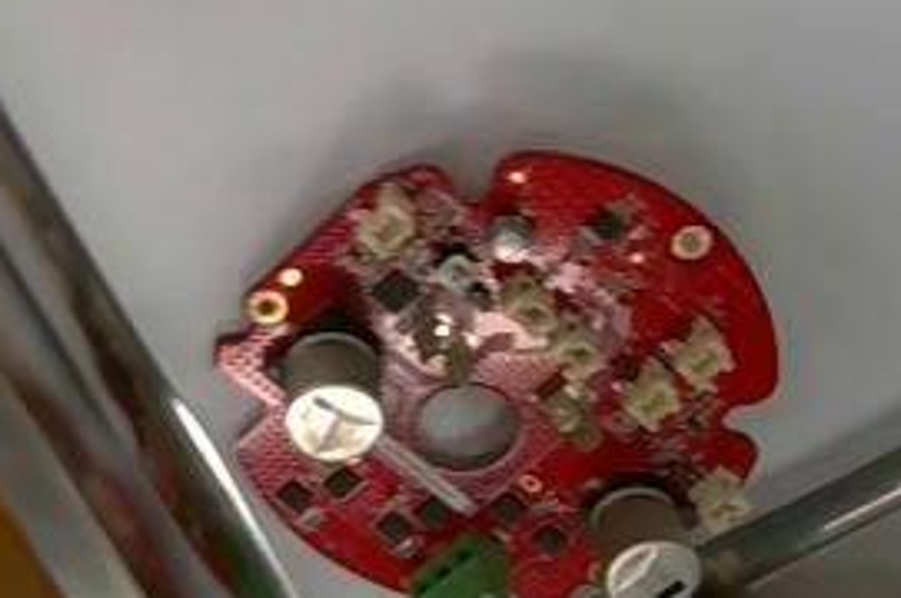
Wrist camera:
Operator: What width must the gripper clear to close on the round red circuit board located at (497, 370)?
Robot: 9 cm.
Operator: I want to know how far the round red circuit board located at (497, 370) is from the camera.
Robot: 22 cm.
